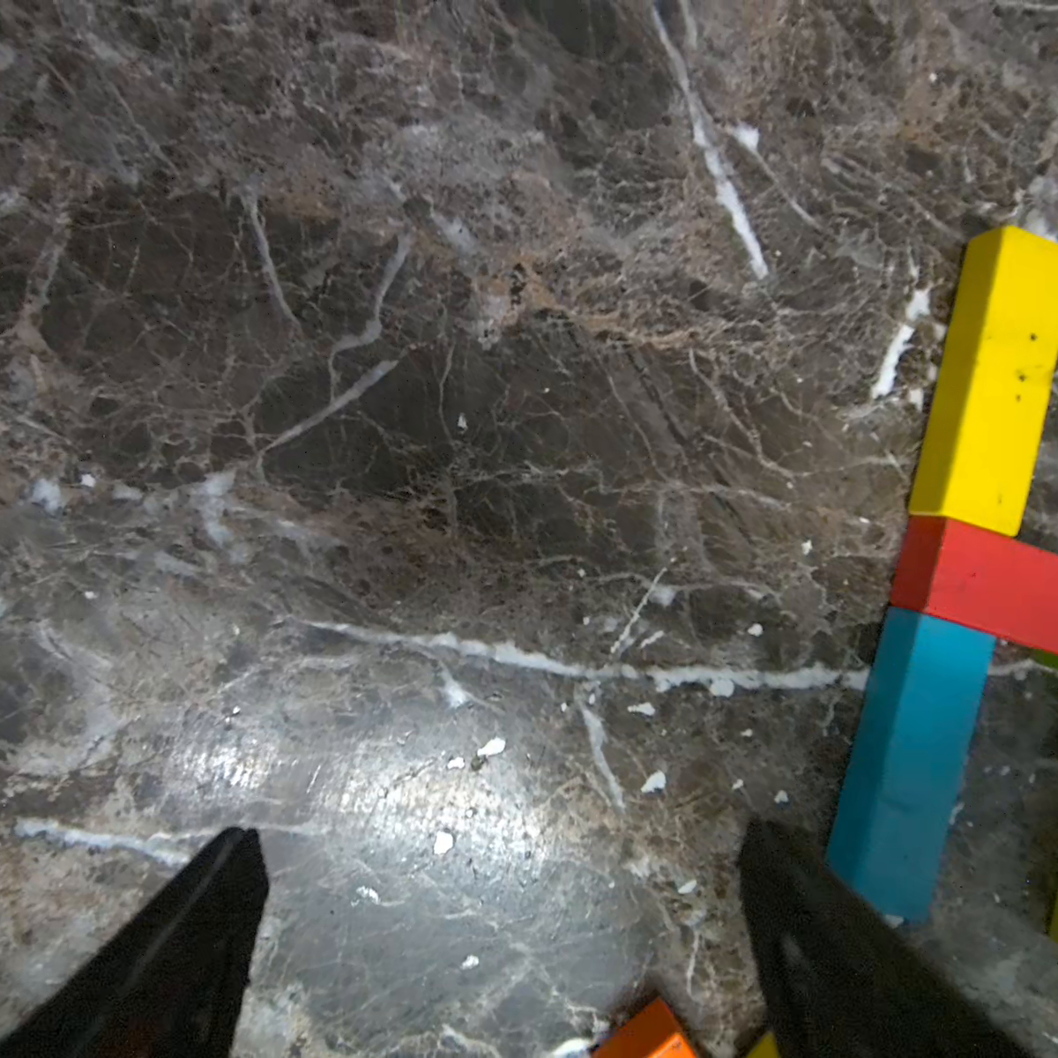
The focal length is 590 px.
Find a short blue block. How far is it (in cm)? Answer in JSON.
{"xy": [905, 777], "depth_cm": 18.6}
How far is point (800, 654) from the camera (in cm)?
19.7
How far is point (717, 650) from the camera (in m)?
0.193
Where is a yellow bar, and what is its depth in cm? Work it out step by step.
Pixel: (1022, 270)
Edges: (963, 521), (1029, 233)
Apparent size = √((1029 − 963)² + (521 − 233)²) = 295 px
Physical size ≈ 8.9 cm
Depth = focal length × physical size / apparent size = 590 × 8.9 / 295 = 17.8 cm
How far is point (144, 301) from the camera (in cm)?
16.5
